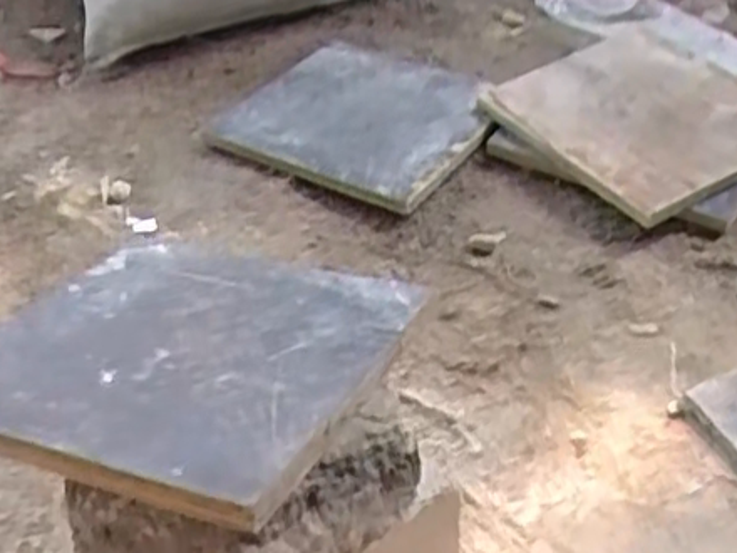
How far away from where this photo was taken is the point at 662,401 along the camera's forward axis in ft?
2.531

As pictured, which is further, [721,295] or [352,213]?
[352,213]

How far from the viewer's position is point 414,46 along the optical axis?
48.87 inches

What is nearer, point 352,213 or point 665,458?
point 665,458

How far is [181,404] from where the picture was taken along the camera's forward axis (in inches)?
21.46

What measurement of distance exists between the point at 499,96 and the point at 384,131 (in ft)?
0.434

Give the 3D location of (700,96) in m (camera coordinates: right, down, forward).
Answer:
(0.349, -0.189, 1.045)

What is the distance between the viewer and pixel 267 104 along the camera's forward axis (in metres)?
1.087

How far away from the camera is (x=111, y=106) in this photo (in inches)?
44.32

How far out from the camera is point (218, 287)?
0.680 m

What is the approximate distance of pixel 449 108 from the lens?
3.537ft

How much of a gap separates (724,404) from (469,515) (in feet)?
0.727

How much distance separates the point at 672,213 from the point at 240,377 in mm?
517

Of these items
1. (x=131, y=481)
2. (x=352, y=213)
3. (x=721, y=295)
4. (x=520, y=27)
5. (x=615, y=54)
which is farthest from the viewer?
(x=520, y=27)

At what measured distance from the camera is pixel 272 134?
104.2 centimetres

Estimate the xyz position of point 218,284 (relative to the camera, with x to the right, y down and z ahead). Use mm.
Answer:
(-105, 5, 683)

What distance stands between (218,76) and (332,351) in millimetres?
684

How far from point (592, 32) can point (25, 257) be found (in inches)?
30.39

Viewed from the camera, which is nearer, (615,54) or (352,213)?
(352,213)

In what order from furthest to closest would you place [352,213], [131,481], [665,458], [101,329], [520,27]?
[520,27]
[352,213]
[665,458]
[101,329]
[131,481]

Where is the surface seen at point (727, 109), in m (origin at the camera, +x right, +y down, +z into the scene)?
(0.371, -0.172, 1.028)

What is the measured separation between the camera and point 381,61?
3.840 ft

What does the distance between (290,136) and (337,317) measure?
1.452 ft
